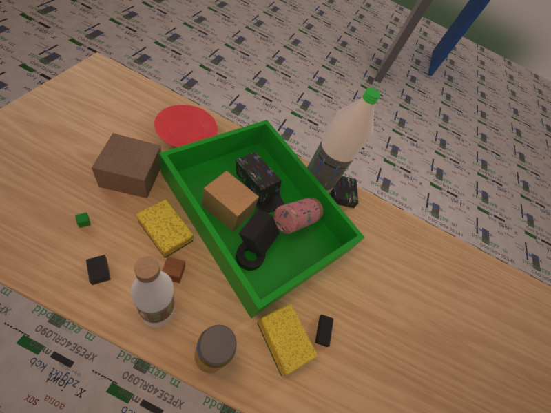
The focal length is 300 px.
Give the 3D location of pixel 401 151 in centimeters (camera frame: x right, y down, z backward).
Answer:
(99.2, -43.0, -237.9)

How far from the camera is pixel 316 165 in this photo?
28.89 inches

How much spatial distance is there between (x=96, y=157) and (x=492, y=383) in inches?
40.62

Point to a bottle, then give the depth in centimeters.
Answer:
(344, 140), 63.8 centimeters

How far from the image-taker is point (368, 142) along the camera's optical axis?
233.7 centimetres

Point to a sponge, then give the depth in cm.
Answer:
(164,228), 62.8 cm

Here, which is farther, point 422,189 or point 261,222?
point 422,189

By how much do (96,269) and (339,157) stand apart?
54.0cm

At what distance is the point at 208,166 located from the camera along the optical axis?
0.775 metres

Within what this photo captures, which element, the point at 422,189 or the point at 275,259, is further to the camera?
the point at 422,189

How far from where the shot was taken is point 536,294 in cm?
83.5

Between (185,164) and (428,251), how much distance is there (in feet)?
2.219

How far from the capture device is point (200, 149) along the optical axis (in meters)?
0.729

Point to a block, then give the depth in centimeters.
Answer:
(98, 270), 56.3 centimeters

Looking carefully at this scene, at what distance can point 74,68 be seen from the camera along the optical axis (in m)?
0.837

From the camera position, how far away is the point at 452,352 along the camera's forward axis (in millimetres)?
681

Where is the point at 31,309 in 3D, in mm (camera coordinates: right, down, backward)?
(-986, 416, -1224)

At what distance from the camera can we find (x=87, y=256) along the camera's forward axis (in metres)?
0.591

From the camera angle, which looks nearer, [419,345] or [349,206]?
[419,345]

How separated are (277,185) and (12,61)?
2152 mm
